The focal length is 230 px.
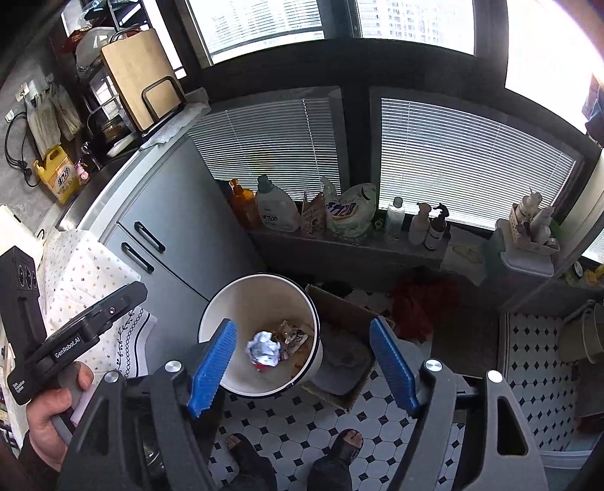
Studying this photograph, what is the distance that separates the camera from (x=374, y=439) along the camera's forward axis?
745mm

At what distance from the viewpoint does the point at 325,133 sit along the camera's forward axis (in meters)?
0.624

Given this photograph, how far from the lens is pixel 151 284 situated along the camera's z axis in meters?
0.532

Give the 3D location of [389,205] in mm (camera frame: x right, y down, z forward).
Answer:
(288, -175, 708)

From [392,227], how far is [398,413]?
794 mm

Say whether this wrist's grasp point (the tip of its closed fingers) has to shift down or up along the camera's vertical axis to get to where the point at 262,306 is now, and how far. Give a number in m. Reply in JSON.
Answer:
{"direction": "down", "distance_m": 0.077}

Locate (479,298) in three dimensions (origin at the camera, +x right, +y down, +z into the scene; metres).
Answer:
(0.787, 0.174, 0.792)

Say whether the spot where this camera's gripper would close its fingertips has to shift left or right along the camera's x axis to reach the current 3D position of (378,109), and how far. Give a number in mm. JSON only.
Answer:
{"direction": "right", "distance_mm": 202}

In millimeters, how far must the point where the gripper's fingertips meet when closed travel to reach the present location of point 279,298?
395

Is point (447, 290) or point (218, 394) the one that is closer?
point (447, 290)

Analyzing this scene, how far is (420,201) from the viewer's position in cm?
71.6

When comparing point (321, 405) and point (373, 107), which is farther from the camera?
point (321, 405)

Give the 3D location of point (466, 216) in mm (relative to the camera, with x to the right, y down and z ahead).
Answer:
(601, -157, 683)

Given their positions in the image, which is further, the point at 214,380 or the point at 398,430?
the point at 398,430

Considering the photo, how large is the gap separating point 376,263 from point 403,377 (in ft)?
2.807

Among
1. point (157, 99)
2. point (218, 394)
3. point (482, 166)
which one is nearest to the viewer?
point (157, 99)

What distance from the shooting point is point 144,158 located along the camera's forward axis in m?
0.424

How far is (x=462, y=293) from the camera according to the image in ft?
2.683

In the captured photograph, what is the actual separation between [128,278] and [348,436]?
97.4 cm

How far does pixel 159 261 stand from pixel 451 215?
96.4 cm

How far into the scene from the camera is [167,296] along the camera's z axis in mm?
594

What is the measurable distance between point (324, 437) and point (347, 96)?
124.9 centimetres

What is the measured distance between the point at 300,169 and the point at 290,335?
54.7cm

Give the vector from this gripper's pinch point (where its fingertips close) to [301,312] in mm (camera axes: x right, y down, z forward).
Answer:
(-3, 92, 420)

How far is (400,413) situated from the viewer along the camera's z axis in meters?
0.787

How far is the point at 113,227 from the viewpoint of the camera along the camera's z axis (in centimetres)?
39.8

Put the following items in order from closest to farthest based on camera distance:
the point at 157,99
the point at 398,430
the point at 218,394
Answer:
the point at 157,99, the point at 398,430, the point at 218,394
